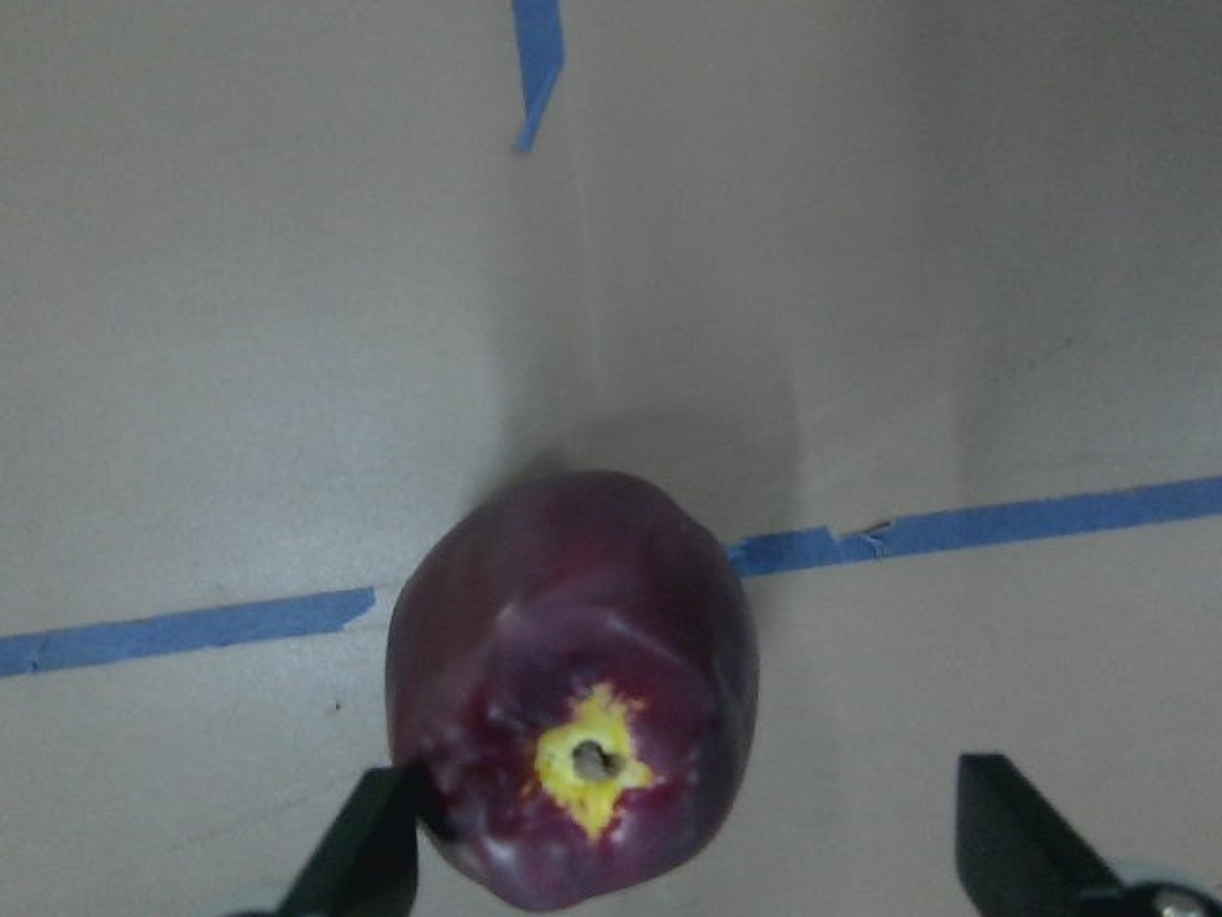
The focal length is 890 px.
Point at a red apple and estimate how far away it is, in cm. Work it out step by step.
Location: (575, 663)
Edge pixels: (506, 492), (636, 882)
Size in pixels = sqrt((636 - 506)^2 + (882 - 492)^2) = 411 px
Actual size: about 7.3 cm
Depth = focal length * actual size / size in pixels = 890 * 7.3 / 411 = 15.8 cm
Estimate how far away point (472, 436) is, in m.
0.205
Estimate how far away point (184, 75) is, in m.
0.189
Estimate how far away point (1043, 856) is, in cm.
11.4
